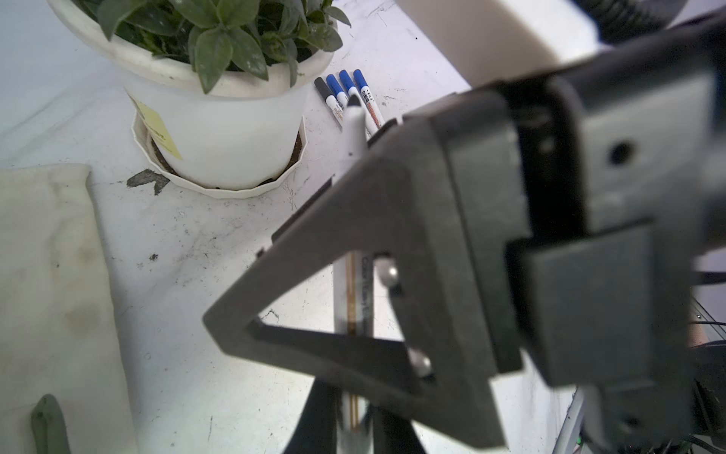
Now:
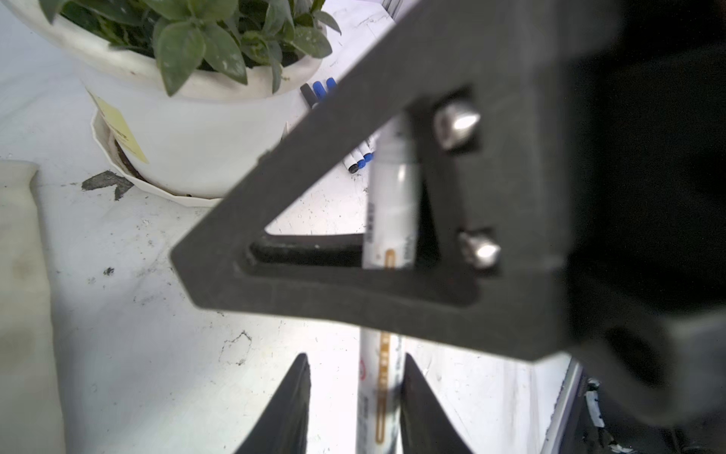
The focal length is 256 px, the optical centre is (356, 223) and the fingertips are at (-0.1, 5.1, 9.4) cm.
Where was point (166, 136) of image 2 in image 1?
[198, 133]
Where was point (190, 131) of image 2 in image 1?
[218, 127]
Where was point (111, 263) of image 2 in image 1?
[155, 250]
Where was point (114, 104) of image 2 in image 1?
[154, 108]
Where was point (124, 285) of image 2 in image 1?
[167, 269]
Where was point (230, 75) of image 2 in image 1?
[254, 72]
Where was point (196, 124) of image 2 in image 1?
[224, 120]
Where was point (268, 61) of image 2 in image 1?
[285, 58]
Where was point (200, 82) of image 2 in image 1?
[227, 82]
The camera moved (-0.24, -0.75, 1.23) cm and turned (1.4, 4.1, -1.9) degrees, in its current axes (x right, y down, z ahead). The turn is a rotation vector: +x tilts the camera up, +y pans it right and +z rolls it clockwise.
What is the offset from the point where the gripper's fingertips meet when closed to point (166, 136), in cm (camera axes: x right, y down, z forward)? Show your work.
Match in image 1: (198, 133)
Lens distortion: small
Corrected for the turn = (198, 133) rotated by (-1.4, -4.1, 1.9) degrees = (176, 130)
Shift in x = 176 - 166 = 10 px
Pixels from centre = 176 - 356 = -180 px
Depth = (focal length * move right - pixels from centre * move ahead) / shift = (256 * (-0.24) - (-180) * 1.23) / 10 = (-61.44 - (-221.4)) / 10 = 159.96 / 10 = 16.0 cm
Right of the camera ≈ -11.9 cm
Down from the camera ≈ -5.1 cm
From the fingertips = (right, down, depth) - fingertips = (-11.9, -5.1, 16.0) - (-0.1, 5.1, 9.4) = (-11.8, -10.2, 6.6) cm
Between the fingers? no
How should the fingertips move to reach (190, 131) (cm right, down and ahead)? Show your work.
Match in image 1: (218, 127)
Lens distortion: small
Corrected for the turn = (218, 127) rotated by (-1.4, -4.1, 1.9) degrees = (198, 125)
Shift in x = 198 - 190 = 8 px, too small to triangulate
Depth by eye ≈ 15.9 cm
Right of the camera ≈ -10.3 cm
Down from the camera ≈ -5.4 cm
From the fingertips = (right, down, depth) - fingertips = (-10.3, -5.4, 15.9) - (-0.1, 5.1, 9.4) = (-10.2, -10.5, 6.5) cm
Between the fingers? no
